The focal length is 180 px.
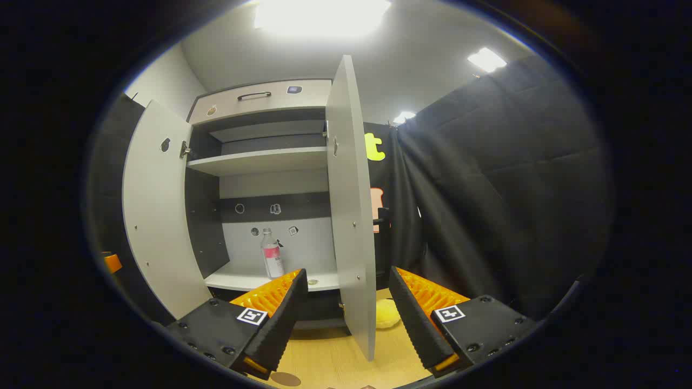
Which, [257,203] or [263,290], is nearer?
[263,290]

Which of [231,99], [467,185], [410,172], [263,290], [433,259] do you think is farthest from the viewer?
[410,172]

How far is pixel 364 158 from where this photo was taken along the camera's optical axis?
0.221 m

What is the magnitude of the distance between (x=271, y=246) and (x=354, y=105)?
1.508ft

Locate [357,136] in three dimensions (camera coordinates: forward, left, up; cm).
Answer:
(22.2, -1.4, 9.6)

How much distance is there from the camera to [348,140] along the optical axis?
0.815ft

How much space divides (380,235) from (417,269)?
38.8 cm

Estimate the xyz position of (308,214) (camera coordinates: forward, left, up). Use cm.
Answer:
(67.5, 15.4, -7.2)

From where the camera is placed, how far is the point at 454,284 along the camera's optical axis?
701 millimetres

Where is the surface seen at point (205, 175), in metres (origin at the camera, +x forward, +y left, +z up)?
(0.460, 0.515, 0.093)

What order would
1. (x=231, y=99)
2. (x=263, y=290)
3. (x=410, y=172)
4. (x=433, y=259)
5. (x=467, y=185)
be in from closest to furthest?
(x=263, y=290) < (x=231, y=99) < (x=467, y=185) < (x=433, y=259) < (x=410, y=172)

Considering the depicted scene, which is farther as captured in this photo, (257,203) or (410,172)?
(410,172)

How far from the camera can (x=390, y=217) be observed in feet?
3.478

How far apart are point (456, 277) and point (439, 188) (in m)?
0.589

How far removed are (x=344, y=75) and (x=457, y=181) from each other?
31.71 inches

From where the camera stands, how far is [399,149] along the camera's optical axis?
1225 mm

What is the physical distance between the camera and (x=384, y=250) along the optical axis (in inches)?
38.49

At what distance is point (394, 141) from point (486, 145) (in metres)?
0.770

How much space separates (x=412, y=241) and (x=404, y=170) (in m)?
0.558

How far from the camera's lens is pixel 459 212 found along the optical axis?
75.5 centimetres

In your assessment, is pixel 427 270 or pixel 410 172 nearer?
pixel 427 270

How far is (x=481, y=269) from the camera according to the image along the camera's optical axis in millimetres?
569

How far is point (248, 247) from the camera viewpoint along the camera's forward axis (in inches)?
23.04
